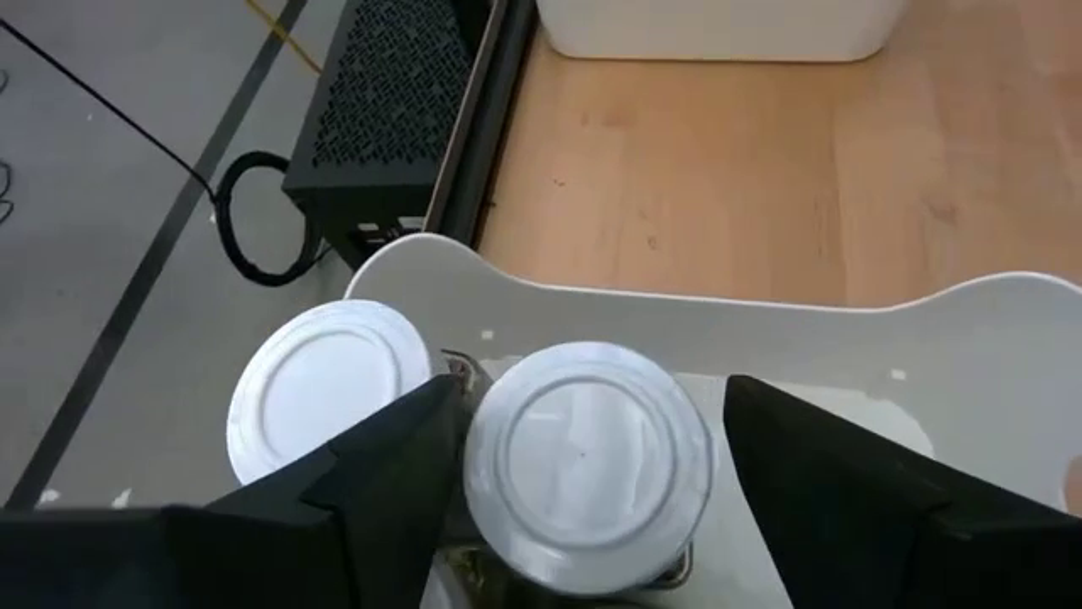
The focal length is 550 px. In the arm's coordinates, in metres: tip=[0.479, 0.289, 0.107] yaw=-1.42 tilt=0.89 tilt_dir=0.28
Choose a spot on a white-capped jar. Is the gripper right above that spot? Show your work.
White-capped jar: at (587, 444)
Spot straight below the gripper: (596, 405)
Gap right in the picture ≈ 0.000 m
Gap up in the picture ≈ -0.013 m
Picture right, in the arm's axes = (cos(yaw), sin(yaw)) = (cos(-1.42), sin(-1.42)) = (0.150, -0.989)
Picture up, in the arm's axes = (-sin(yaw), cos(yaw)) = (0.989, 0.150)
Move = gap right × picture right + gap up × picture up = 0.000 × (0.150, -0.989) + (-0.013) × (0.989, 0.150) = (-0.013, -0.002) m
New position = tip + move = (0.479, 0.289) + (-0.013, -0.002) = (0.466, 0.287) m
Distance to move = √((-0.013)² + (-0.002)²) = 0.013 m
Lined up (within 0.02 m)? 0.013 < 0.02, so yes
